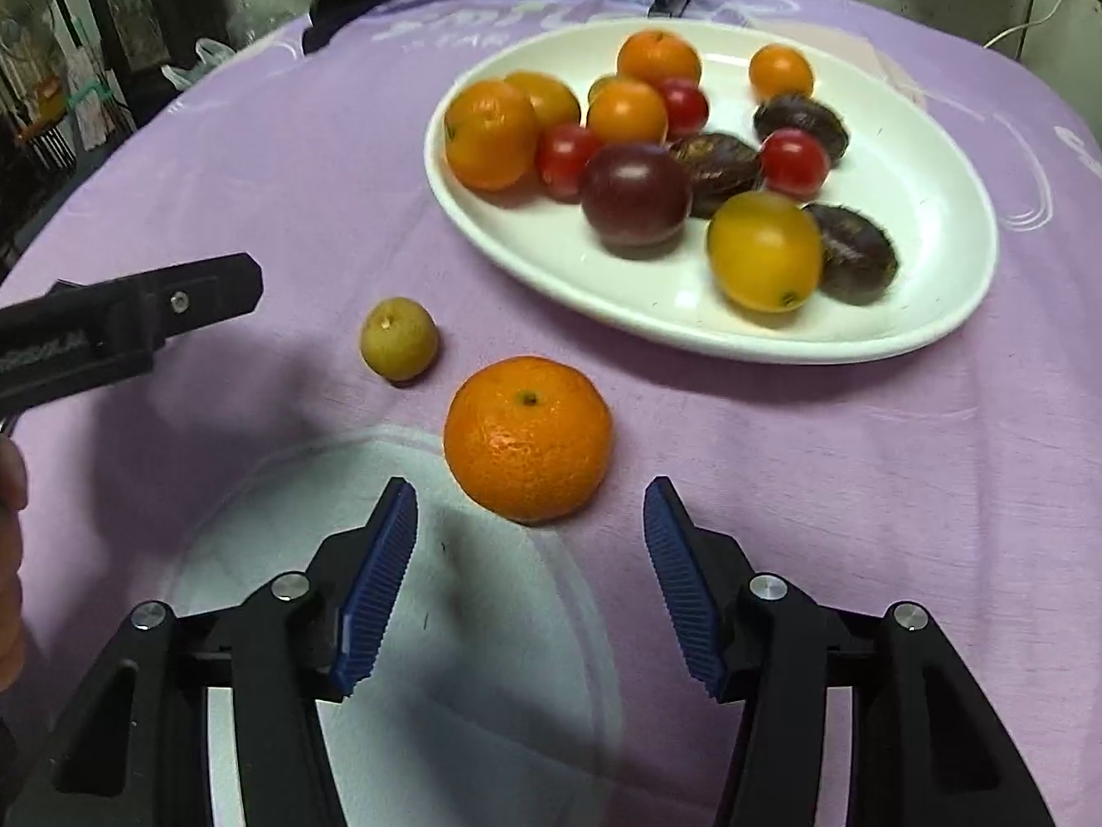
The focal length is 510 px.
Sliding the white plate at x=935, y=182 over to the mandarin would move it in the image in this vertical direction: down.
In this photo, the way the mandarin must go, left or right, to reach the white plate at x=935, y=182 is right.
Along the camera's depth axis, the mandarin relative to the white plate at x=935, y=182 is closer.
